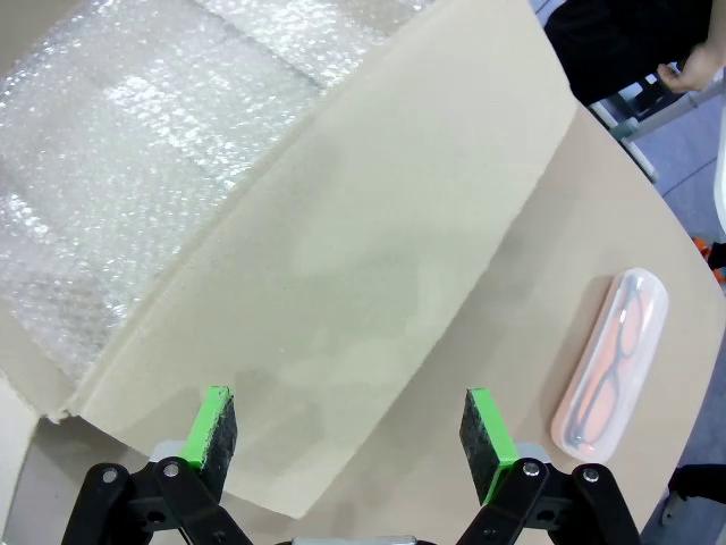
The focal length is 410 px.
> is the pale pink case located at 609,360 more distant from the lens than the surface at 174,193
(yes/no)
Yes.
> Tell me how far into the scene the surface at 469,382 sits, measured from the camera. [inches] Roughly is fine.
10 in.
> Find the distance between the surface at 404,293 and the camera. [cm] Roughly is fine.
20 cm.
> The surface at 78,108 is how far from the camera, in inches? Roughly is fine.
8 in.
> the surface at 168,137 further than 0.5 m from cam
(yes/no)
No.
